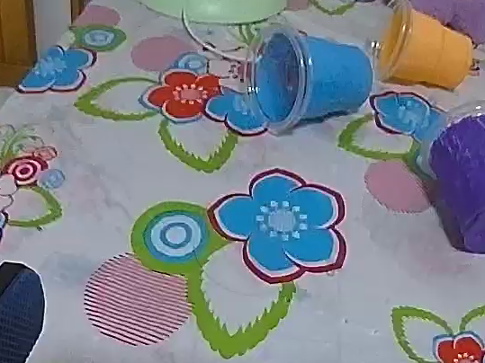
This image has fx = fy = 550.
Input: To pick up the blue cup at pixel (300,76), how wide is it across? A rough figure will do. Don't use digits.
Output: Nine centimetres.
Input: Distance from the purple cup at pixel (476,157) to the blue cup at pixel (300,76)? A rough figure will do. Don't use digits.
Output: Thirteen centimetres.
